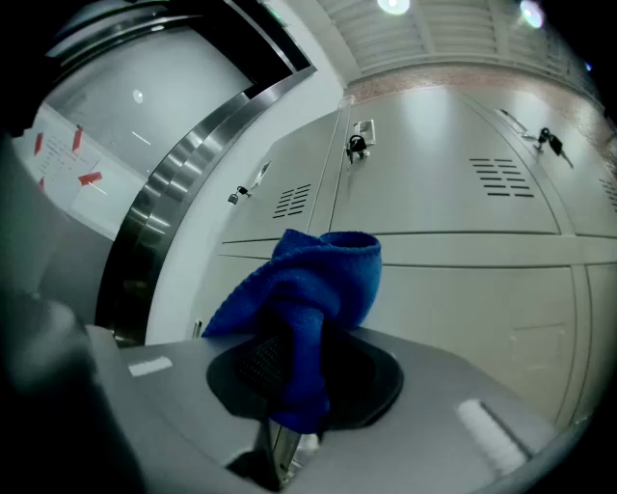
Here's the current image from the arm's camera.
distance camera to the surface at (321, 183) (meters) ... 0.223
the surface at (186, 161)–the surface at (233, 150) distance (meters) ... 0.183
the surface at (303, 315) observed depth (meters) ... 0.086
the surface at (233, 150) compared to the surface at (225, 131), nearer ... surface at (225, 131)
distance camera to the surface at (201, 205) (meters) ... 0.362
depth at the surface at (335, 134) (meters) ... 0.283
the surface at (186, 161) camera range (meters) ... 0.303
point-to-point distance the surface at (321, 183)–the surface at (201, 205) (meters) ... 0.363
